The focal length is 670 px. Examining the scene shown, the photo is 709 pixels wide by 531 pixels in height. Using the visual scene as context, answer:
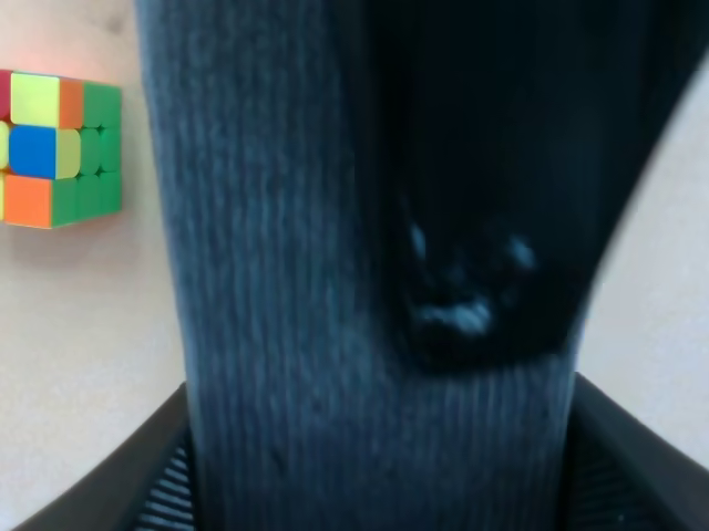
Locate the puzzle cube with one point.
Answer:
(55, 149)

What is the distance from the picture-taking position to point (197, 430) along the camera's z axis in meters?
0.097

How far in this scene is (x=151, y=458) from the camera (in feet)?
0.294

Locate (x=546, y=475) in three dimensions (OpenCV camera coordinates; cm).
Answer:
(3.0, 3.2, 10.3)

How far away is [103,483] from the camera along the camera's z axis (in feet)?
0.277

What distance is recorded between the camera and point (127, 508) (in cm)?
7.9

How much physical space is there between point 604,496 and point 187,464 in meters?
0.058

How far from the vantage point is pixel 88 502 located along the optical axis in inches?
3.16

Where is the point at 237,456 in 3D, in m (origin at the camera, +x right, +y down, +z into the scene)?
(-0.017, 0.027, 0.097)

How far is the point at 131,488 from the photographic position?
0.271 ft

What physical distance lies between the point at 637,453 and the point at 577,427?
0.038 feet

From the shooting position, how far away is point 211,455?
98 millimetres

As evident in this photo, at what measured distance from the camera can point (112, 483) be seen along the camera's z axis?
0.084 meters
